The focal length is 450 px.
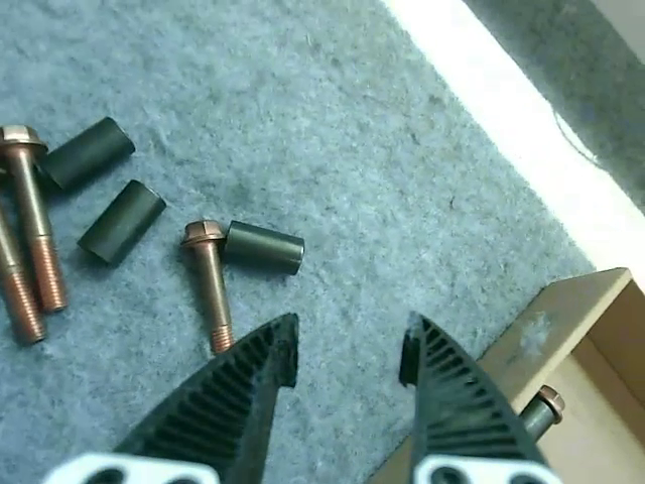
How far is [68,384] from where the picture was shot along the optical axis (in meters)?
0.18

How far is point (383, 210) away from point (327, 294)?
5.5cm

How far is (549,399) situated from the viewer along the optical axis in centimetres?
22.1

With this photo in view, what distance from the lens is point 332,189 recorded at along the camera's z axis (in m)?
0.23

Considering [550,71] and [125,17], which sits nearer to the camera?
[125,17]

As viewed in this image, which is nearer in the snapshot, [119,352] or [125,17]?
[119,352]

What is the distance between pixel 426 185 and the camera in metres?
0.25

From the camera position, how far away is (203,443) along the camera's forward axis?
0.08 metres

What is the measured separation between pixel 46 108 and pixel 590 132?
0.31 metres

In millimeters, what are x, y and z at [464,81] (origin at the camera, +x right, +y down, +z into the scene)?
(79, -99, 279)

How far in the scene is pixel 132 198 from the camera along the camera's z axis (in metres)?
0.19

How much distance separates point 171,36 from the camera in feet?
0.73

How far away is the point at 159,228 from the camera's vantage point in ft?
0.66

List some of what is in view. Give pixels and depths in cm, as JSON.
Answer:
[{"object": "sleeve", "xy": [264, 247], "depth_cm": 20.0}]

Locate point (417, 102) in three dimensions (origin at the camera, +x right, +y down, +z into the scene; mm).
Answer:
(48, -81, 264)

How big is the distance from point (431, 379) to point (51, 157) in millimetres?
168

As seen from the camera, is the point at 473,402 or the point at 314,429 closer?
the point at 473,402

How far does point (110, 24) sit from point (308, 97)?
9.9 cm
